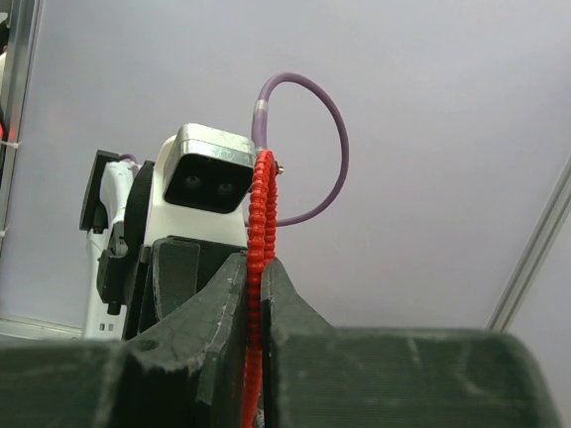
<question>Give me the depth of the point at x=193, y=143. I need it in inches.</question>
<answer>8.1 in</answer>
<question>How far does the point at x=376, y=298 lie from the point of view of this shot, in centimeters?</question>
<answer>89.0 cm</answer>
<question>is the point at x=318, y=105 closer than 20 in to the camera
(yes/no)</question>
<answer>No</answer>
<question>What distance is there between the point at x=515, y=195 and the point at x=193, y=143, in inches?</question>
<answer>32.9 in</answer>
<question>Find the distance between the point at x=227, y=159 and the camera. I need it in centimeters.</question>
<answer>21.1 cm</answer>
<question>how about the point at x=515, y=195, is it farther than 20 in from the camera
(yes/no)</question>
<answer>Yes</answer>
